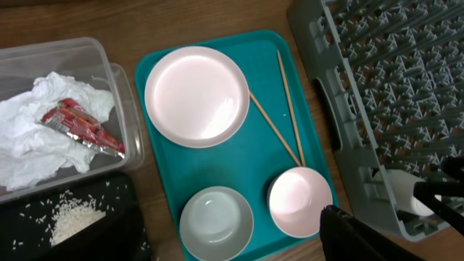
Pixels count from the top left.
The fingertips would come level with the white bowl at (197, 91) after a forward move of 35.6 cm.
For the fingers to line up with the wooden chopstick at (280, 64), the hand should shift 9.7 cm to the right.
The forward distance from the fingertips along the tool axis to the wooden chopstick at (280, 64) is 41.6 cm.
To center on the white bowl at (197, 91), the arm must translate left.
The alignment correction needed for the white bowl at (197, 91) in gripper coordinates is 6.6 cm to the left and 5.6 cm down.
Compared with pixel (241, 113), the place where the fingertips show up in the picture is lower.
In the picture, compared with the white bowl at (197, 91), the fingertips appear lower.
